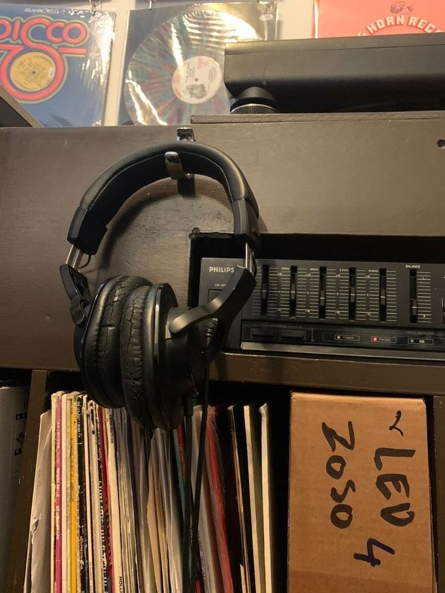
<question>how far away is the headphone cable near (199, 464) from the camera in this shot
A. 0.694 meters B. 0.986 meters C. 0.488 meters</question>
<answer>C</answer>
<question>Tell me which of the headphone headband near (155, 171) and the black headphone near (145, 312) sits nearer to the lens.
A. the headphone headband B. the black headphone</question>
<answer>B</answer>
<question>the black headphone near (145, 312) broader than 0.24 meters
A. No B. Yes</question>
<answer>A</answer>
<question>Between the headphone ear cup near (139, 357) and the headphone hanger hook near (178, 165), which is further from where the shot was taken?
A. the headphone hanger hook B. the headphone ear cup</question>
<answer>A</answer>
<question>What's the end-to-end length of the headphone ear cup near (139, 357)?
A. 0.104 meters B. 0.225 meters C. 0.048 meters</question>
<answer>A</answer>
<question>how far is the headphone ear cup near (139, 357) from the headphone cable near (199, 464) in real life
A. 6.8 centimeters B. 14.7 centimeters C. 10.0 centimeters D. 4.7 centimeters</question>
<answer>C</answer>
